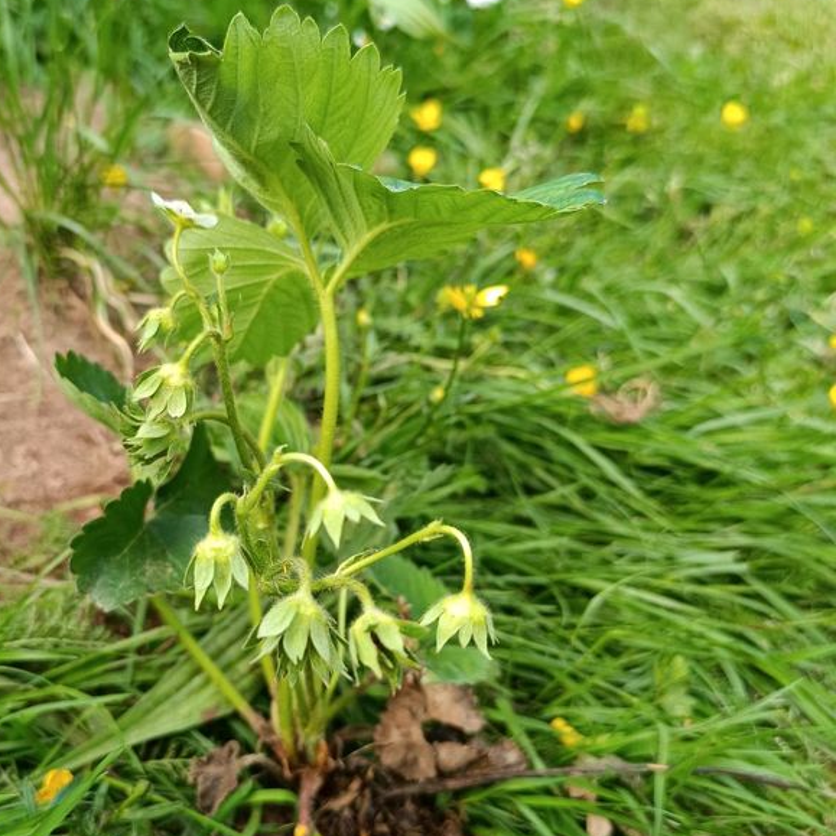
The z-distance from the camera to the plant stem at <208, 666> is 514 mm.
